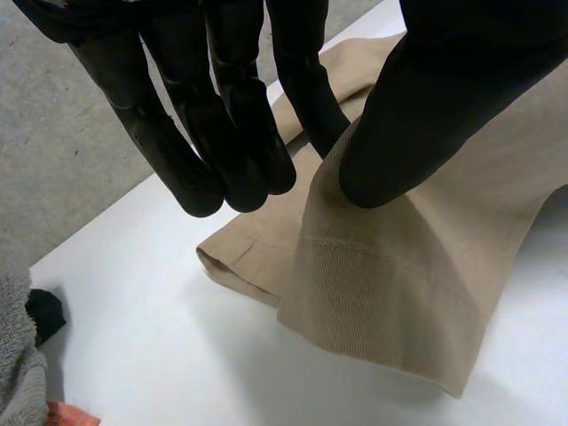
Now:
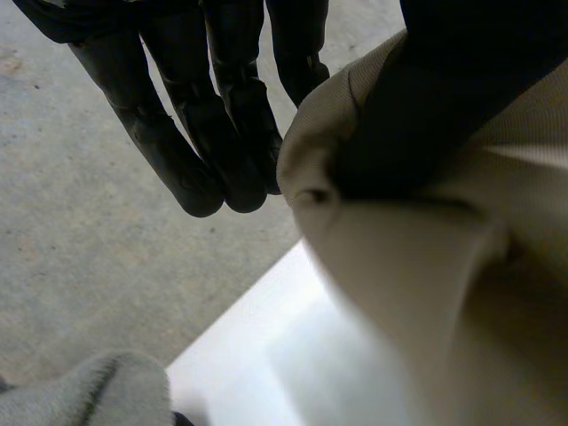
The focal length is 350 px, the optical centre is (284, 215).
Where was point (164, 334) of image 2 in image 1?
[27, 239]
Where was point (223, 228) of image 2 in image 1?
[87, 151]
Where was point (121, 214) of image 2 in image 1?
out of view
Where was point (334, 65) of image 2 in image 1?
hidden
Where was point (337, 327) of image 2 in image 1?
[163, 226]
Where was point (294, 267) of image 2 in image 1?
[148, 189]
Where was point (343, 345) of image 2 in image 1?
[163, 236]
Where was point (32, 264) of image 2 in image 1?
out of view
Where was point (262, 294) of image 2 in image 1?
[119, 208]
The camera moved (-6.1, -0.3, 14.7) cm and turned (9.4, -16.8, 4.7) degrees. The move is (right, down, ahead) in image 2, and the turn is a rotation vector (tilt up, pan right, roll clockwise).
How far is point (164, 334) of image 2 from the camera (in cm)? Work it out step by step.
In image 1: (27, 239)
Lens distortion: small
With the camera's turn undone = (27, 239) rotated by (-9.4, 16.8, -4.7) degrees = (160, 305)
Parallax in y = 305 - 334 = -29 px
Pixels from centre = 305 - 215 = 90 px
Depth = (focal length × move down - pixels from centre × move ahead) / parallax = (350 × (-0.3) - 90 × 14.7) / (-29) = (-105 - 1323) / (-29) = -1428 / (-29) = 49.2 cm
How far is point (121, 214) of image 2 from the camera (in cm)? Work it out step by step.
In image 1: out of view, so can't triangulate
Estimated depth ≈ 45.6 cm
